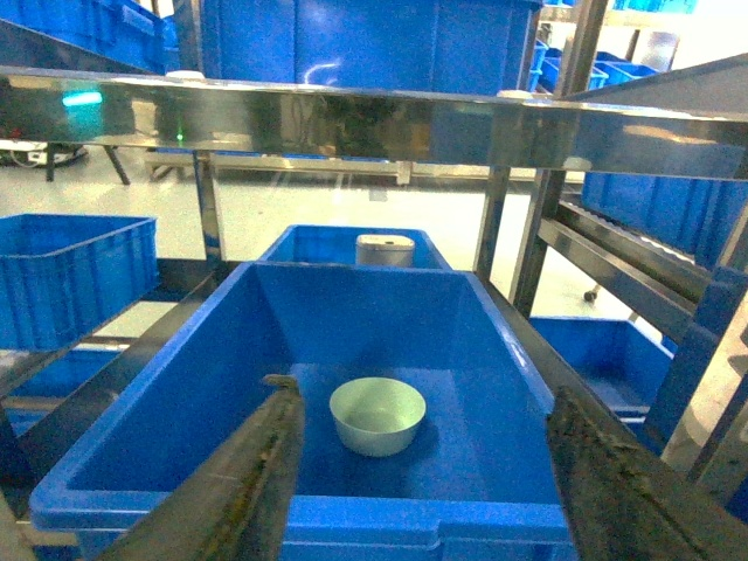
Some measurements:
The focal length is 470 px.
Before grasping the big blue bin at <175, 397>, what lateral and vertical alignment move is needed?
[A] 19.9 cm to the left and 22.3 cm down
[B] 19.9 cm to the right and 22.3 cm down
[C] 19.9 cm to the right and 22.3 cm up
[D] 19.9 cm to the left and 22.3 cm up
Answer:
A
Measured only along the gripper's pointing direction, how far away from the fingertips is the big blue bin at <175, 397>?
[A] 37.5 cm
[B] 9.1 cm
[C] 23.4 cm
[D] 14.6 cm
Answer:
C
